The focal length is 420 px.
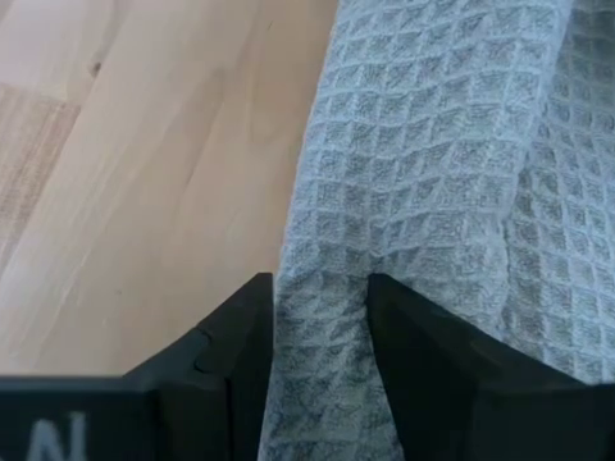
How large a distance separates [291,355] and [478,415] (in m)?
0.054

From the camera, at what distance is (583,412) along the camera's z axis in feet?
0.137

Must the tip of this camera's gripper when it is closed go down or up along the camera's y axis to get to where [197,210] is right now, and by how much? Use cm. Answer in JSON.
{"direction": "up", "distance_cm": 2.4}

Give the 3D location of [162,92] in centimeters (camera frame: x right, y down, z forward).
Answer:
(-4.4, -4.2, 12.4)

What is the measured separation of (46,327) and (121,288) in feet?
0.080

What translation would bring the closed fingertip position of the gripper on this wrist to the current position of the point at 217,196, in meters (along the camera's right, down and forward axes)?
(-0.030, -0.028, 0.007)

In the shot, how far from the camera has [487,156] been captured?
10.1cm

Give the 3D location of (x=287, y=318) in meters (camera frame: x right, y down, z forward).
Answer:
(-0.005, 0.022, 0.106)

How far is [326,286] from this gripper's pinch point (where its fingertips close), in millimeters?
5

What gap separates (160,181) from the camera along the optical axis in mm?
119

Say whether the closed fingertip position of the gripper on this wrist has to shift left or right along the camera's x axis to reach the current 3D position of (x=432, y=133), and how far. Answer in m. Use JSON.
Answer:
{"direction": "right", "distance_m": 0.027}

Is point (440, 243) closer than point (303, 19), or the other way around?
point (440, 243)

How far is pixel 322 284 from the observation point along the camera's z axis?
4.22 inches

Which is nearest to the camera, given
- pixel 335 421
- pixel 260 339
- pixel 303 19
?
pixel 260 339

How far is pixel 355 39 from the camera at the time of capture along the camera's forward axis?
0.114 meters

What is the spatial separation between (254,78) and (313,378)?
0.086 metres

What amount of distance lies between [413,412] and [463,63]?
0.271ft

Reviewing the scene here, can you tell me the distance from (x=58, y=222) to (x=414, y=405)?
0.356 ft

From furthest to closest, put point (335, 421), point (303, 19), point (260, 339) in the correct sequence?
point (303, 19) > point (335, 421) > point (260, 339)

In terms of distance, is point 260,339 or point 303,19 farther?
point 303,19

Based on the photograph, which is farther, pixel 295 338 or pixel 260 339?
pixel 295 338

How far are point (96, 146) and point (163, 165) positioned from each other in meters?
0.023

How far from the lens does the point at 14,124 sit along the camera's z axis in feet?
0.413

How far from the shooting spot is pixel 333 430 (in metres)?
0.102

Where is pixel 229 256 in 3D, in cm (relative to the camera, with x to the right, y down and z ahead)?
(-2.1, 0.7, 11.3)

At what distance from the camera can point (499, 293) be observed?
0.102 meters

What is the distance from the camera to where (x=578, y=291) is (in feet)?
0.373
